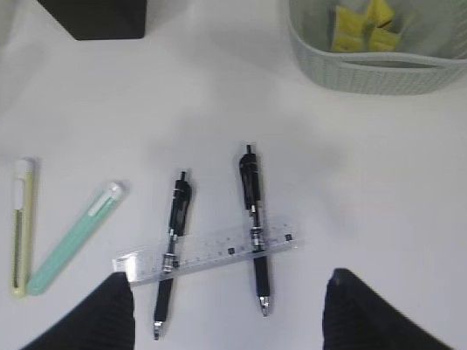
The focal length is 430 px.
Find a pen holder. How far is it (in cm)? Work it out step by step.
Location: (89, 19)
Edges: (56, 20), (145, 20)
Apparent size = 145 - 56 = 89 px
Real size ≈ 8.1 cm
Depth = focal length × real size / apparent size = 430 × 8.1 / 89 = 39.1 cm
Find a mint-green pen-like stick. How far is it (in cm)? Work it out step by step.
Location: (100, 209)
Edges: (29, 293), (120, 185)
Apparent size = √((120 - 29)² + (293 - 185)²) = 141 px
Real size ≈ 12.8 cm
Depth = focal length × real size / apparent size = 430 × 12.8 / 141 = 39.0 cm
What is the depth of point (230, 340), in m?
0.36
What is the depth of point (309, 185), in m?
0.37
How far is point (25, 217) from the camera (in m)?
0.40
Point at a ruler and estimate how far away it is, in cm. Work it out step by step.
Location: (229, 246)
Edges: (117, 271), (297, 229)
Apparent size = √((297 - 117)² + (271 - 229)²) = 185 px
Real size ≈ 16.0 cm
Depth = focal length × real size / apparent size = 430 × 16.0 / 185 = 37.2 cm
